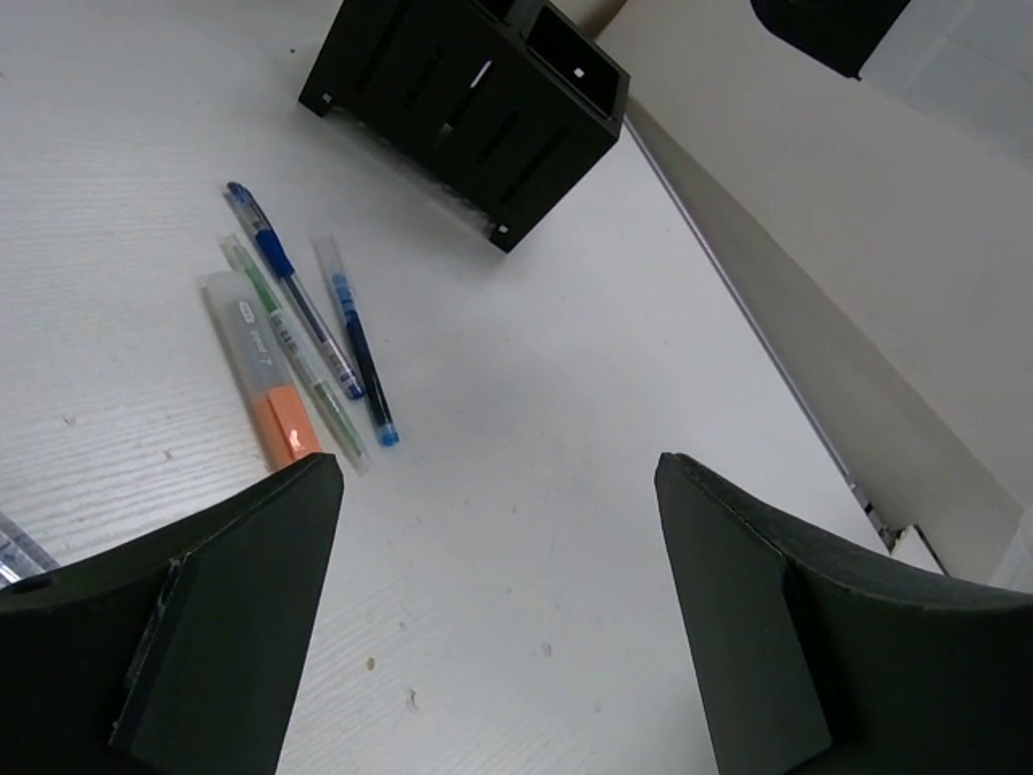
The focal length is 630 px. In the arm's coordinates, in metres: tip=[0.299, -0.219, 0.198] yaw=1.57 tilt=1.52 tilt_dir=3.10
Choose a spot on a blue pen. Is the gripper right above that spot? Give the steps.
Blue pen: pixel (255, 225)
Going straight down, the gripper lands at: (264, 636)
Offset right in the image ≈ -0.059 m
Offset up in the image ≈ 0.221 m
Image right, in the arm's axes = (cos(yaw), sin(yaw)) = (cos(1.57), sin(1.57)) = (0.001, 1.000)
Image up, in the arm's axes = (-sin(yaw), cos(yaw)) = (-1.000, 0.001)
Move = offset right · image right + offset up · image up = -0.059 · (0.001, 1.000) + 0.221 · (-1.000, 0.001) = (-0.221, -0.059) m
Target = tip + move = (0.299, -0.219) + (-0.221, -0.059) = (0.078, -0.278) m
Length of the move = √((-0.221)² + (-0.059)²) = 0.229 m
Lined up (within 0.02 m)? 0.229 ≥ 0.02, so no
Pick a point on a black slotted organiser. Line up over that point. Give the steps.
Black slotted organiser: pixel (489, 89)
Going straight down, the gripper lands at: (264, 636)
Offset right in the image ≈ 0.038 m
Offset up in the image ≈ 0.324 m
Image right, in the arm's axes = (cos(yaw), sin(yaw)) = (cos(1.57), sin(1.57)) = (0.001, 1.000)
Image up, in the arm's axes = (-sin(yaw), cos(yaw)) = (-1.000, 0.001)
Move = offset right · image right + offset up · image up = 0.038 · (0.001, 1.000) + 0.324 · (-1.000, 0.001) = (-0.324, 0.038) m
Target = tip + move = (0.299, -0.219) + (-0.324, 0.038) = (-0.025, -0.181) m
Length of the move = √((-0.324)² + 0.038²) = 0.326 m
Lined up before the move (within 0.02 m)? 0.326 ≥ 0.02, so no
